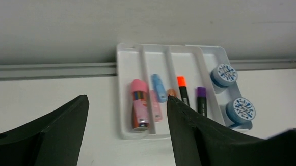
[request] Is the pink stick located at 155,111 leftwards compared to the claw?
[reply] no
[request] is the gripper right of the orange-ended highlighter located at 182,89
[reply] no
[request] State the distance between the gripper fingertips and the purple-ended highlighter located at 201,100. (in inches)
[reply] 17.6
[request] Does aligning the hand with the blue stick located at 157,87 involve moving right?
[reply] yes
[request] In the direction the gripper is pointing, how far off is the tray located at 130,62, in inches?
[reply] 12.8
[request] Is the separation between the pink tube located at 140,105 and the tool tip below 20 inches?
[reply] yes
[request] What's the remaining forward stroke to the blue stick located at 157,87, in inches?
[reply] 9.7
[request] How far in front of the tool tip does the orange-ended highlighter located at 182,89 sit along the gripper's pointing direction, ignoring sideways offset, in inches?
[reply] 9.5
